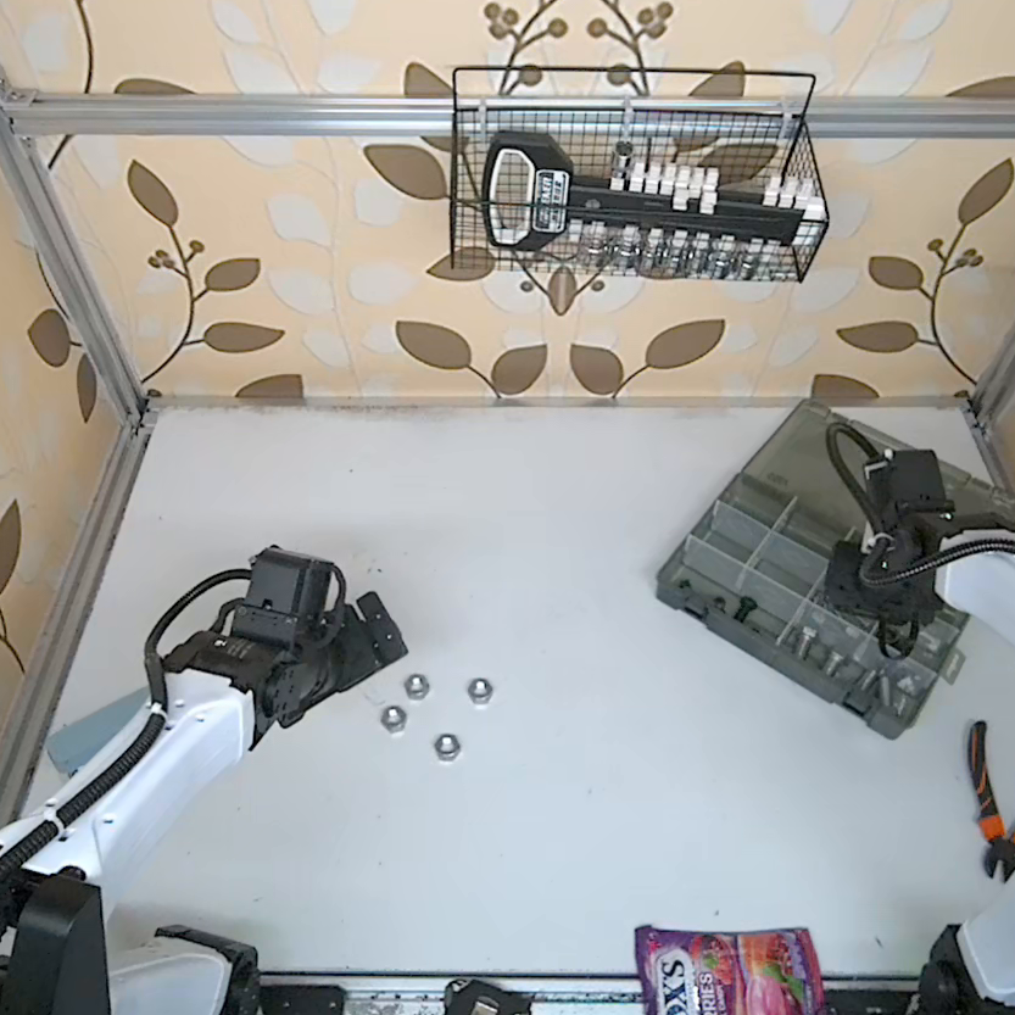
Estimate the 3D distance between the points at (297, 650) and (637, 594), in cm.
45.1
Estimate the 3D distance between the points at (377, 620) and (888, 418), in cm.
77.8
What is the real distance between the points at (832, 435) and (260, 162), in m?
0.674
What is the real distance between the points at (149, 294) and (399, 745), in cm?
64.6
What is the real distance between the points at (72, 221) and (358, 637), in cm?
64.4
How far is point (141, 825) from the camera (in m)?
0.494
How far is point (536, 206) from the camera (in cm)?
86.5
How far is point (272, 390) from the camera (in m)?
1.259
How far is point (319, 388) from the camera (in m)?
1.247
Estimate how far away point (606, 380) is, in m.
1.241
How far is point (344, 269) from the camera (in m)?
1.105
